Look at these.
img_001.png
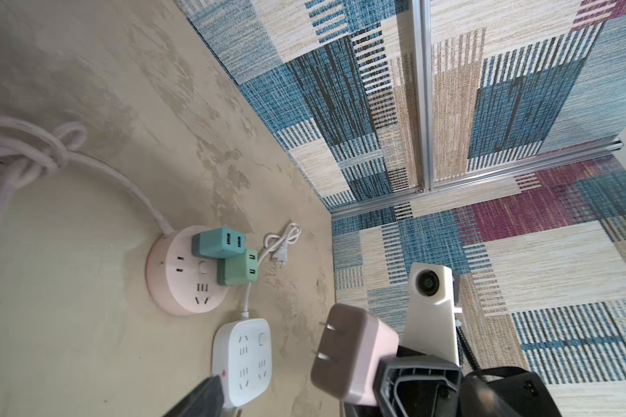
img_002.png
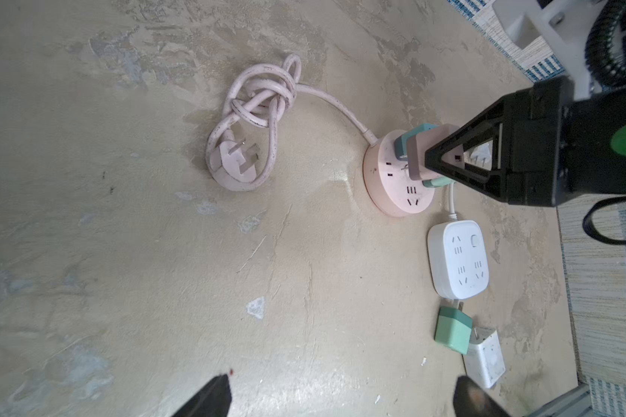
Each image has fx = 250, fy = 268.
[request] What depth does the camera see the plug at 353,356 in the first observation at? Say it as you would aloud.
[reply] five inches
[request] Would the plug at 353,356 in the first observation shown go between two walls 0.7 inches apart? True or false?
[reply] false
